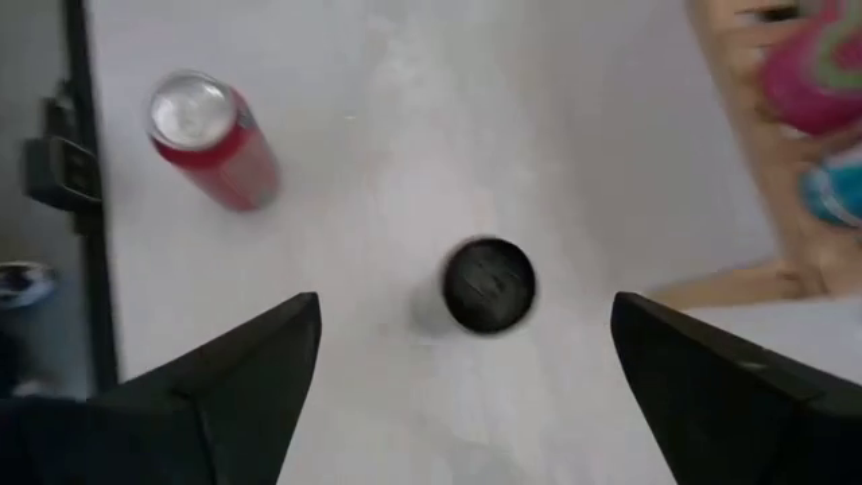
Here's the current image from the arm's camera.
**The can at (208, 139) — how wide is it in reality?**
Approximately 62 mm.

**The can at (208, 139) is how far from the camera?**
Approximately 275 mm.

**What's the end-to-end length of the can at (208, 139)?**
Approximately 119 mm.

